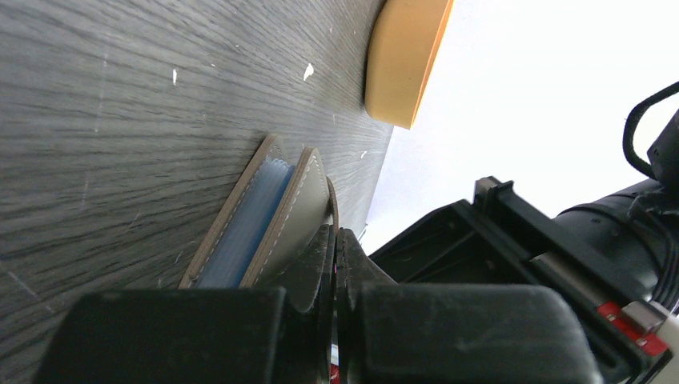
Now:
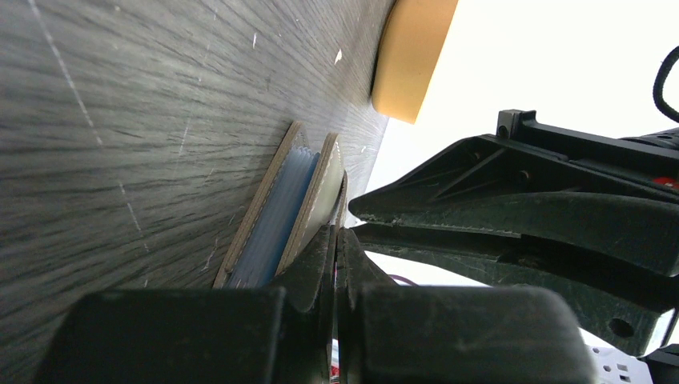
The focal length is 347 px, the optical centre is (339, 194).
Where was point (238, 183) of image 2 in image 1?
[180, 220]
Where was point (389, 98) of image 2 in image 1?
[382, 105]
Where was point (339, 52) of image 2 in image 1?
[309, 67]
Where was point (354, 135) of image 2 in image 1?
[347, 143]
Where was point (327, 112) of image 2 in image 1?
[303, 128]
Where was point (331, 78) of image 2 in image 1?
[301, 95]
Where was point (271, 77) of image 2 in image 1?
[209, 108]
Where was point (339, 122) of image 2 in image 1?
[321, 134]
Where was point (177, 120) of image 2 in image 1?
[70, 176]
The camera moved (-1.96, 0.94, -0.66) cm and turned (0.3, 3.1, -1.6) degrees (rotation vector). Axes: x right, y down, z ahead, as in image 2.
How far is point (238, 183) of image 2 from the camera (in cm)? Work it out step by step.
Same point in image 1: (180, 220)
Lens distortion: small
Corrected for the turn = (180, 220) rotated by (-0.3, -3.1, 1.6) degrees = (156, 218)
Shift in x = 156 - 238 = -82 px
Pixels from centre = 156 - 339 = -183 px
Depth = (focal length * move right - pixels from centre * move ahead) / shift = (347 * (-1.96) - (-183) * (-0.66)) / (-82) = (-680.12 - 120.78) / (-82) = -800.9 / (-82) = 9.8 cm
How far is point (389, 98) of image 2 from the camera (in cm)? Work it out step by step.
Same point in image 1: (382, 105)
Lens distortion: small
Corrected for the turn = (382, 105) rotated by (-0.3, -3.1, 1.6) degrees = (365, 108)
Shift in x = 365 - 389 = -24 px
Pixels from centre = 365 - 339 = 26 px
Depth = (focal length * move right - pixels from centre * move ahead) / shift = (347 * (-1.96) - 26 * (-0.66)) / (-24) = (-680.12 - (-17.16)) / (-24) = -662.96 / (-24) = 27.6 cm
